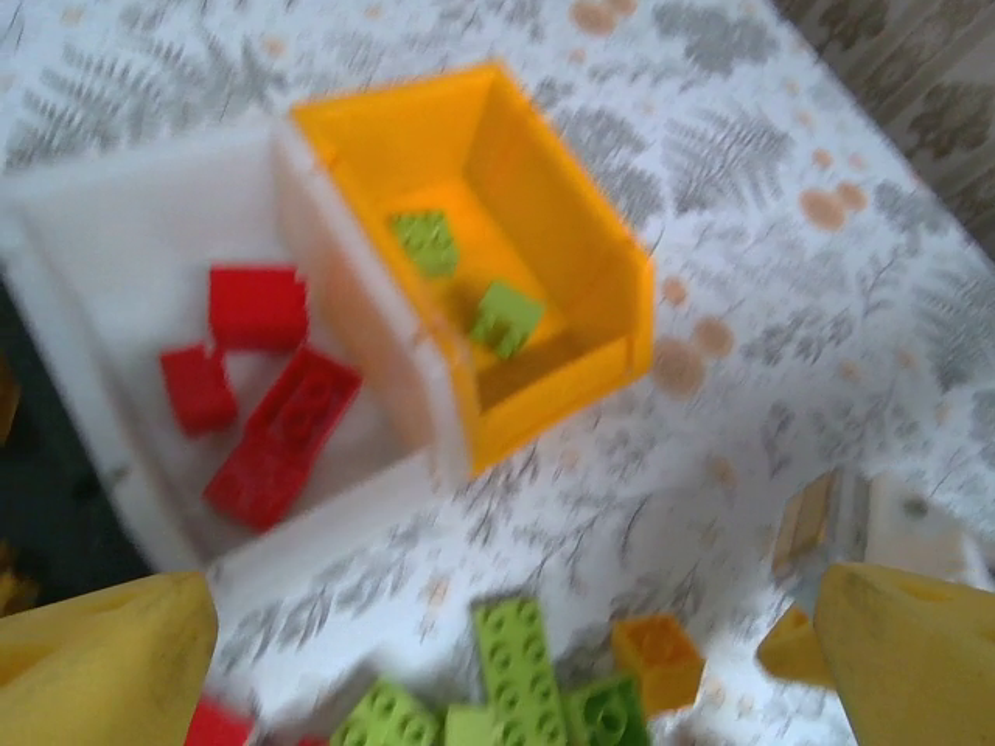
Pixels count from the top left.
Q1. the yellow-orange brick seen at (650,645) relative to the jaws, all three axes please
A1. 67 mm right, 166 mm down and 129 mm forward

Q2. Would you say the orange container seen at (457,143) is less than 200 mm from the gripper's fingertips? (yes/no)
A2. no

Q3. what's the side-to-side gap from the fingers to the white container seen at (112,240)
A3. 173 mm left

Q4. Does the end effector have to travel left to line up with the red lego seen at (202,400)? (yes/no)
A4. yes

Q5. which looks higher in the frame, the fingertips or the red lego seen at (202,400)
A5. the red lego seen at (202,400)

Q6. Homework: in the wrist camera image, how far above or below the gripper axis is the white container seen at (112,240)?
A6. 10 mm up

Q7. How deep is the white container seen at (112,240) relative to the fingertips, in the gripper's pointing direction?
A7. roughly 192 mm

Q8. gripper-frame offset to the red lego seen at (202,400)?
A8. 129 mm left, 49 mm down and 154 mm forward

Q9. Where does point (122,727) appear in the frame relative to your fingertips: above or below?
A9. below

